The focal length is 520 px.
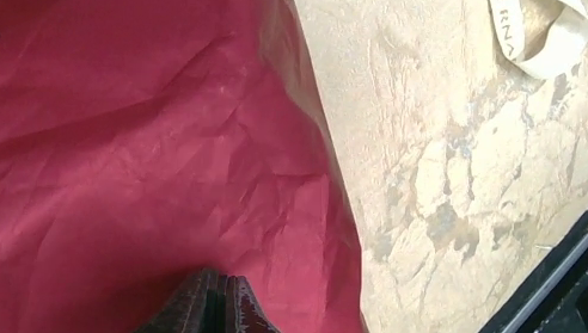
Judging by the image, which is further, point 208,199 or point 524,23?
point 524,23

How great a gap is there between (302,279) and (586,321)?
0.33 metres

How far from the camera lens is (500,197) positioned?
341 millimetres

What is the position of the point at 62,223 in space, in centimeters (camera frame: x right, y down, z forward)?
(-5.9, 1.5, 12.6)

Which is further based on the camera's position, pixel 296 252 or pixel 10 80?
pixel 296 252

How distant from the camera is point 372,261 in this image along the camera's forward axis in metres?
0.29

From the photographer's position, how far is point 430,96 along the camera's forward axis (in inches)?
11.81

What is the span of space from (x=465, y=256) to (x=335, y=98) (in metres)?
0.14

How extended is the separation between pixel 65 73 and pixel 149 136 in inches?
1.01

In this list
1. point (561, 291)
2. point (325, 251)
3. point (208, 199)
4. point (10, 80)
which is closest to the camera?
point (10, 80)

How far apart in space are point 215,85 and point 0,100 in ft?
0.17

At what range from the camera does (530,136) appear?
0.35 metres

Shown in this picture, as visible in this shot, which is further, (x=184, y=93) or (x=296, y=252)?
(x=296, y=252)

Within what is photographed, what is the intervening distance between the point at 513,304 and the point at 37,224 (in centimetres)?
33.2

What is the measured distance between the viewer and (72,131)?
0.12 m

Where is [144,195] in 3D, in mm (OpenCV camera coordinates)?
(-40, 8, 135)

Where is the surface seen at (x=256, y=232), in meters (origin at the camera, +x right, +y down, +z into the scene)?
(-0.011, 0.019, 0.151)

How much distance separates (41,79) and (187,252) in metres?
0.06

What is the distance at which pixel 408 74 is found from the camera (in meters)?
0.29

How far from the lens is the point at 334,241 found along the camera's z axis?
16.4 cm

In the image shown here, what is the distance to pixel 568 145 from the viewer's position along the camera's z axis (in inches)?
14.56

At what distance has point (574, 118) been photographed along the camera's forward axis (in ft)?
1.21

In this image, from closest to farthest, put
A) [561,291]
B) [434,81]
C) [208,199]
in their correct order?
1. [208,199]
2. [434,81]
3. [561,291]
